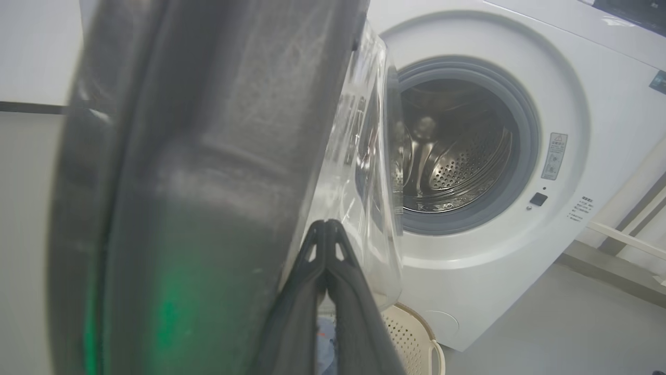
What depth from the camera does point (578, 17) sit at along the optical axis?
326 mm

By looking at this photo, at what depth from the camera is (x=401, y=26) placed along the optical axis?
14.74 inches

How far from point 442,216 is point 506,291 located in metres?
0.202

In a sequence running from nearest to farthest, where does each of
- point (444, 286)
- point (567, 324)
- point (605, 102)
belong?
point (605, 102)
point (444, 286)
point (567, 324)

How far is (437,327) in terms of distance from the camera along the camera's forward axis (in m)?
0.611

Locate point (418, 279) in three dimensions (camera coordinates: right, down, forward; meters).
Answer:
(0.190, 0.216, 0.568)

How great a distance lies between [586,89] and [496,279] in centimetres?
36.7

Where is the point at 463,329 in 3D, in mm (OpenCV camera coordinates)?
(306, 343, 592)

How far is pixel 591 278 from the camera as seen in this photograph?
3.660 feet

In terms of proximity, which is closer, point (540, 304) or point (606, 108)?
point (606, 108)

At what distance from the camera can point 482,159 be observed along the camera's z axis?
0.471 metres

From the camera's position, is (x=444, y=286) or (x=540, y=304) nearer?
(x=444, y=286)

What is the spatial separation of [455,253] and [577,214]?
21.5 centimetres

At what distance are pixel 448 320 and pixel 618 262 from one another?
1.291 meters

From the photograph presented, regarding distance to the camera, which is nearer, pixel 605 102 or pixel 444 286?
pixel 605 102

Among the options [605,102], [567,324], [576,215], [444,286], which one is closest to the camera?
[605,102]

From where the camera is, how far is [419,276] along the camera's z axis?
56.4cm

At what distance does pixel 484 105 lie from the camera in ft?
1.359

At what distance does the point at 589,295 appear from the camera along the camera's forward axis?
100.4cm

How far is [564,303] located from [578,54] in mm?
995

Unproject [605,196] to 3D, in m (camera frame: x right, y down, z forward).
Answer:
(0.438, 0.023, 0.395)

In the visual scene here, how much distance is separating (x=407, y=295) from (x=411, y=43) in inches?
20.34

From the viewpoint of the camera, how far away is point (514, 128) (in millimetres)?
407
